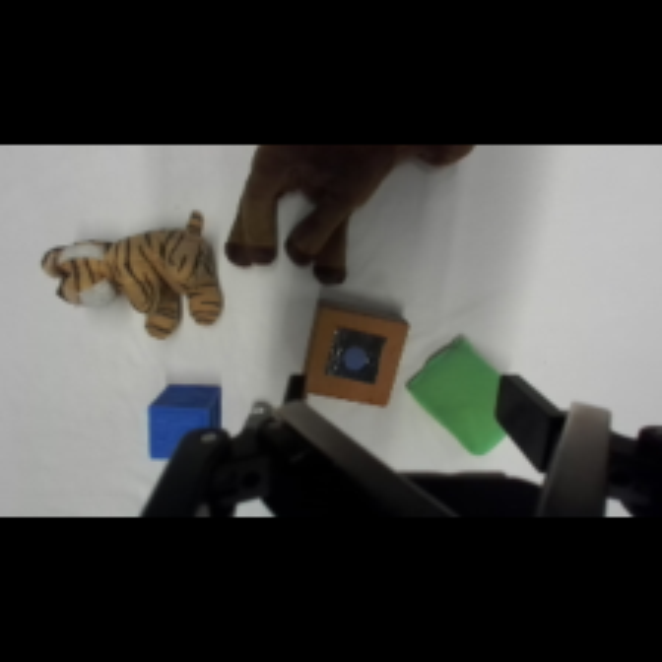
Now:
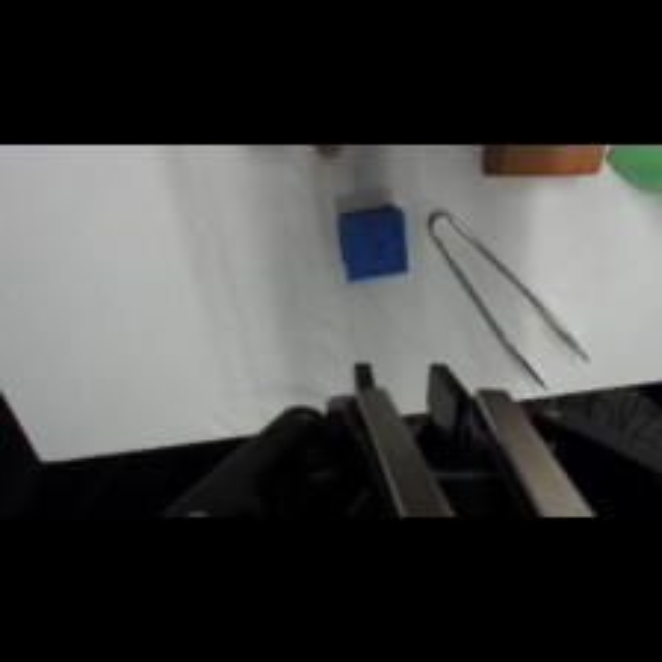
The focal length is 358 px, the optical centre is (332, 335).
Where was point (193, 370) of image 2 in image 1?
out of view
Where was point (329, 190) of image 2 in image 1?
[162, 363]
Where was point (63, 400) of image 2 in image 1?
out of view
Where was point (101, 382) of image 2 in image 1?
out of view
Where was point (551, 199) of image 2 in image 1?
[360, 408]
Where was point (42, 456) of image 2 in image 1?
out of view
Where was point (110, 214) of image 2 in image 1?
out of view
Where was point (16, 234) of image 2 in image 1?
out of view
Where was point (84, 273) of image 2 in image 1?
out of view
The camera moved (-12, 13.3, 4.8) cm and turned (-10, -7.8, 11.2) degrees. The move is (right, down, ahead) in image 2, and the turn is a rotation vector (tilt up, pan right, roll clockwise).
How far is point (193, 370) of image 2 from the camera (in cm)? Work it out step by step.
Same point in image 1: out of view, so can't triangulate
Estimated depth ≈ 42.5 cm
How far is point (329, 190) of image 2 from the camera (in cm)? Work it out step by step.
Same point in image 1: (162, 363)
Lens distortion: small
With the camera's turn undone = (162, 363) rotated by (10, 7.8, -11.2) degrees = (221, 327)
Shift in y = 327 - 190 = 137 px
Pixels from centre = 327 - 335 = -8 px
Depth = (focal length · move down - pixels from centre · move ahead) / shift = (358 · 13.3 - (-8) · 4.8) / 137 = (4761.4 - (-38.4)) / 137 = 4799.8 / 137 = 35.0 cm
